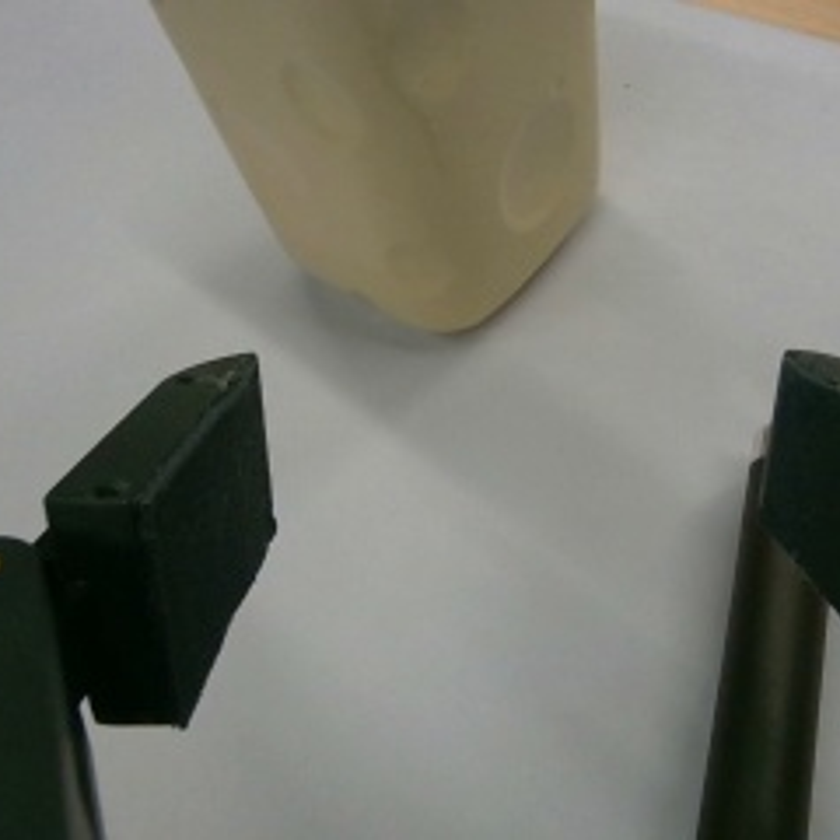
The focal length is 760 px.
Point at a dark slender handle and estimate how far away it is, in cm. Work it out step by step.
Pixel: (764, 701)
Edges: (727, 646), (820, 658)
Apparent span = sqrt((820 - 727)^2 + (658 - 646)^2) = 94 px
True span: about 1.8 cm
Distance = focal length * true span / apparent span = 760 * 1.8 / 94 = 14.6 cm
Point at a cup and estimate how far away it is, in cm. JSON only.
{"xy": [414, 148], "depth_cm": 16.2}
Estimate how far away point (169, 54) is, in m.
0.341
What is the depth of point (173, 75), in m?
0.330
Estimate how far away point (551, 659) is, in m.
0.170
